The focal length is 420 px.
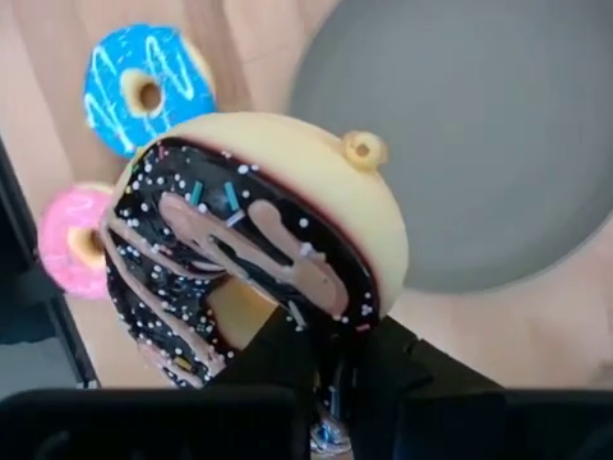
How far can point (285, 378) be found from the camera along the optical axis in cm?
6.1

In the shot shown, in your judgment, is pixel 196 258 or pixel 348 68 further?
pixel 348 68

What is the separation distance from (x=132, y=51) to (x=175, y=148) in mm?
195

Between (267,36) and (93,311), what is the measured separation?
236 millimetres

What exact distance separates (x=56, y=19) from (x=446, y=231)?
289mm

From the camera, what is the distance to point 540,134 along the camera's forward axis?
0.818ft

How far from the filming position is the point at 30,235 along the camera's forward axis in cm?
29.8

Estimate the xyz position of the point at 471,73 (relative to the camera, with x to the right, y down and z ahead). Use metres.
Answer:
(0.097, -0.092, 0.248)

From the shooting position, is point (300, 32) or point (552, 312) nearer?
point (300, 32)

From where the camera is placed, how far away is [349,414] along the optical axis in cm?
8.5

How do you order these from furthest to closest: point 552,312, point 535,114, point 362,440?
point 552,312 → point 535,114 → point 362,440

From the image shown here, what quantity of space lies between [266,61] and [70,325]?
247mm

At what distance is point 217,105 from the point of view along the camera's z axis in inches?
10.51

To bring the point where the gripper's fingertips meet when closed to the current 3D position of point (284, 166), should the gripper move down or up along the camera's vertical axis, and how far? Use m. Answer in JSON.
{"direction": "up", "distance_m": 0.030}

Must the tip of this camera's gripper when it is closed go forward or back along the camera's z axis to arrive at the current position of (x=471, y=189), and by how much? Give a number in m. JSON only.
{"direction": "forward", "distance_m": 0.148}

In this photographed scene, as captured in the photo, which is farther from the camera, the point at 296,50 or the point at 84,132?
the point at 84,132

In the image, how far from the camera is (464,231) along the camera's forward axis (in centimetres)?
26.0

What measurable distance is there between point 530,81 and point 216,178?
0.768 ft

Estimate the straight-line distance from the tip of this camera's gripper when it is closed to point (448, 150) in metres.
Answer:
0.182

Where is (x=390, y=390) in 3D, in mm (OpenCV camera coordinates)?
(12, 24, 63)

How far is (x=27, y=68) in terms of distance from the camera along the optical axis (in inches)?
10.68

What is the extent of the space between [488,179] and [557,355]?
0.130m

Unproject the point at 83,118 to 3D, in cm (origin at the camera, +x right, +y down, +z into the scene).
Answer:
(-15.5, -7.7, 27.6)

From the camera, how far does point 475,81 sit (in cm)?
24.9

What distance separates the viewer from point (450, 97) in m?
0.252

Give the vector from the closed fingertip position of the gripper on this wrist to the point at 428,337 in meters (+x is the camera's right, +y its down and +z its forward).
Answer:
(0.079, 0.055, 0.179)

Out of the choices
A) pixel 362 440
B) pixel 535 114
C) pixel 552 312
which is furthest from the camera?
pixel 552 312
